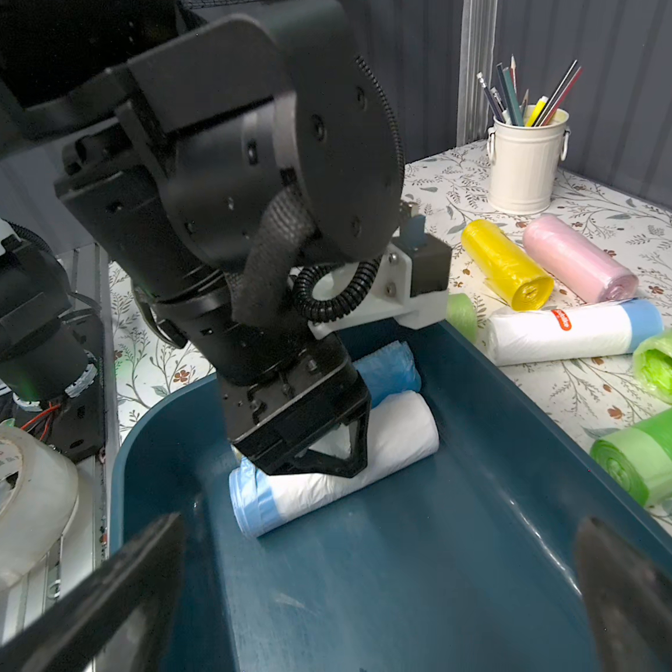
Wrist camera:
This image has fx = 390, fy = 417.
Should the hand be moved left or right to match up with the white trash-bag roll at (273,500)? left
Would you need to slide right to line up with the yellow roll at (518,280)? Yes.
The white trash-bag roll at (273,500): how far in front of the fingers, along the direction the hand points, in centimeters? 11.6
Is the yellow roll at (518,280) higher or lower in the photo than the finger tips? Higher.
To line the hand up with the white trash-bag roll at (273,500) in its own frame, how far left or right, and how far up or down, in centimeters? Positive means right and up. [-7.3, -12.7]
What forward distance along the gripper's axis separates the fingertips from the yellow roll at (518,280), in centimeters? 31.6
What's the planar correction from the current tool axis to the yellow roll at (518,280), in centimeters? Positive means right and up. [13.6, -6.1]
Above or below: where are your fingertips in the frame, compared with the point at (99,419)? Below.
